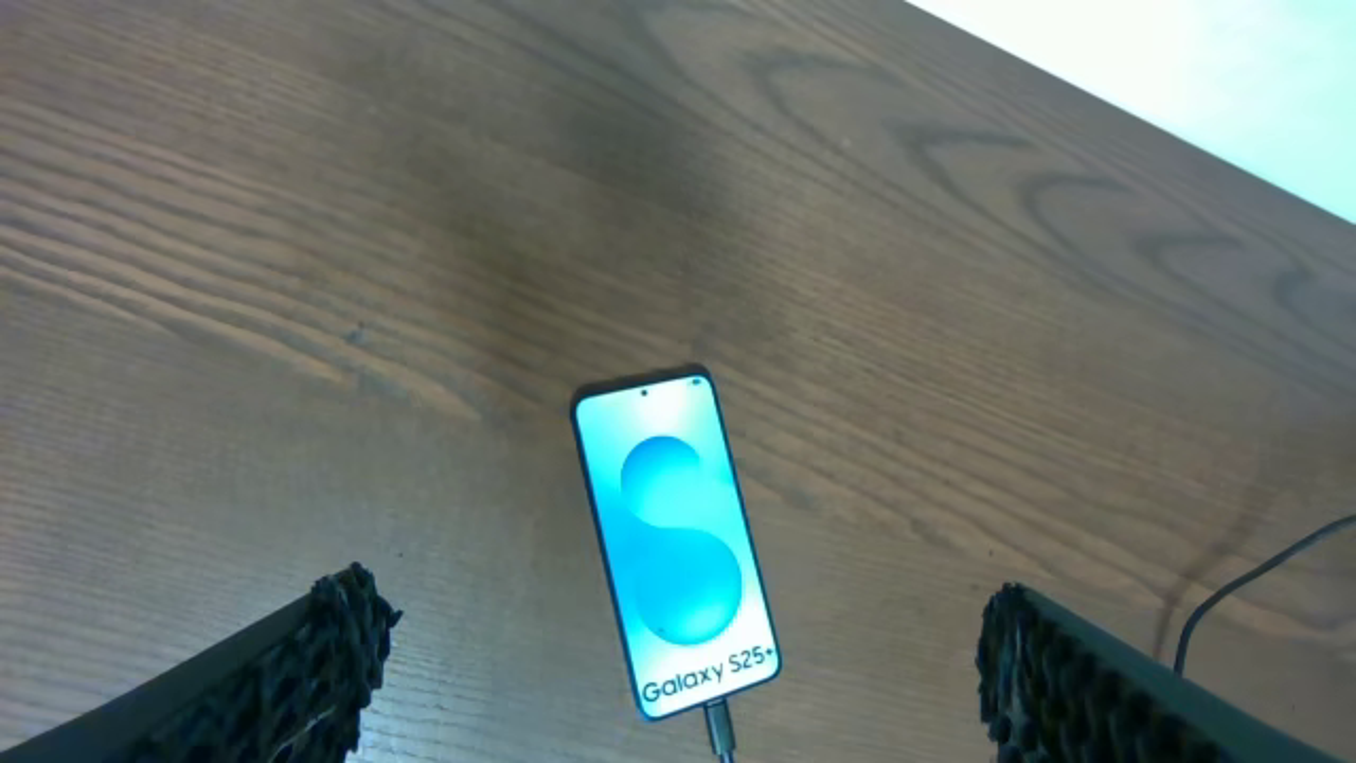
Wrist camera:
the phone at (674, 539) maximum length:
16.2 cm
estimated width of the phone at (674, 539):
7.4 cm
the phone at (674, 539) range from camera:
33.5 cm
